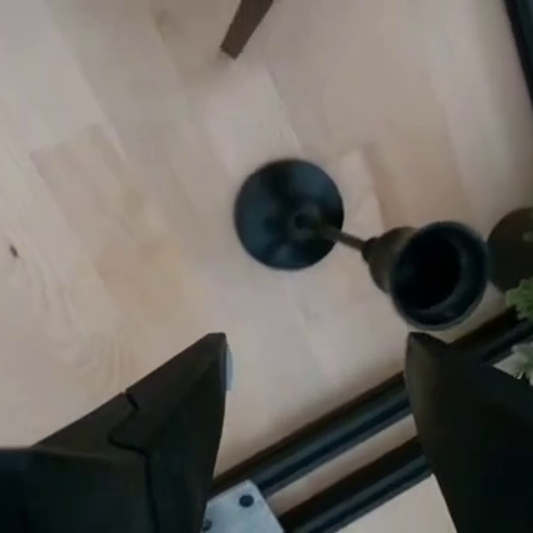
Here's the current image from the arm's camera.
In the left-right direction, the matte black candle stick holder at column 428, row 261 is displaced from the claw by 39 mm to the right.
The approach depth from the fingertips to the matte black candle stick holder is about 42 mm.
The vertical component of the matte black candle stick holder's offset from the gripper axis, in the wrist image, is 7 mm up.
